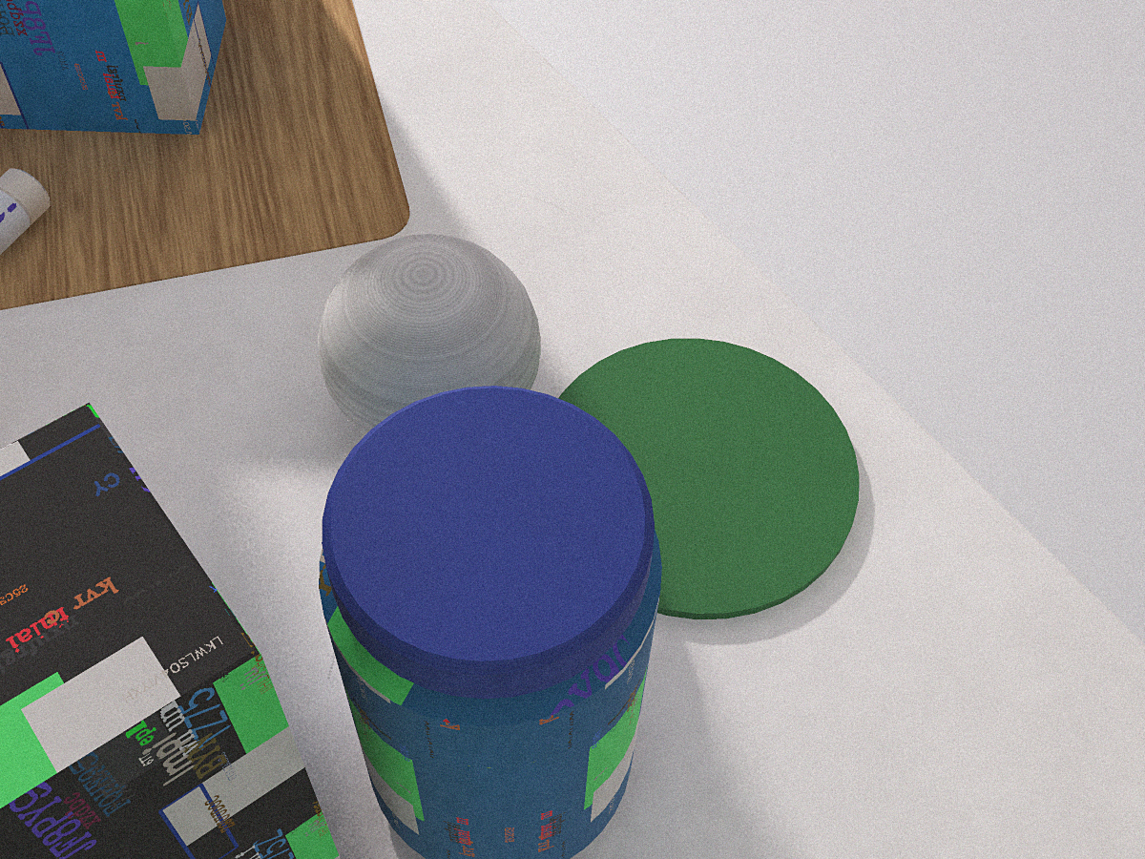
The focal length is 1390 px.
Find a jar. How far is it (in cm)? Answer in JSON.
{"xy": [492, 618], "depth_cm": 26.3}
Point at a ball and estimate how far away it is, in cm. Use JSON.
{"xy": [424, 326], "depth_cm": 38.7}
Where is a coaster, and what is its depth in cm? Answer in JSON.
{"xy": [728, 470], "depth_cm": 43.3}
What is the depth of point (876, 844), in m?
0.374
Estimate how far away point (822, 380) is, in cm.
45.8
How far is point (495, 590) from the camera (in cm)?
26.7
